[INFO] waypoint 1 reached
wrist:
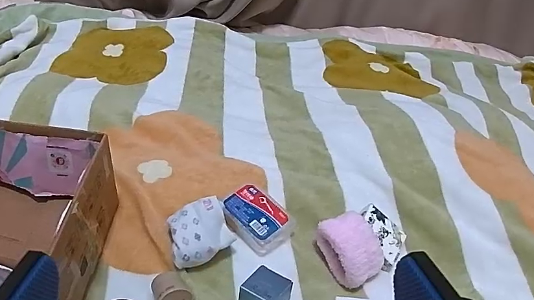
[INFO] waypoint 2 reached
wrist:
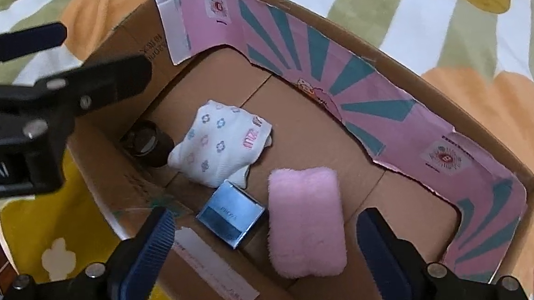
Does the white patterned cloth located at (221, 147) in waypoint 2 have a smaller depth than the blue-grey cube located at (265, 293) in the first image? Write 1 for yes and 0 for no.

1

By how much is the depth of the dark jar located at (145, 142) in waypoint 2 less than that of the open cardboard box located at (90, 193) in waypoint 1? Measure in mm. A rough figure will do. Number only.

110

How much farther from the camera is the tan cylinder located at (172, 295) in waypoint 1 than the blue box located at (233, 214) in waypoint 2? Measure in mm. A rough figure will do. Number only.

144

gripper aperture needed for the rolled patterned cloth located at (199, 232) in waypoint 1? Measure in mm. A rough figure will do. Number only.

59

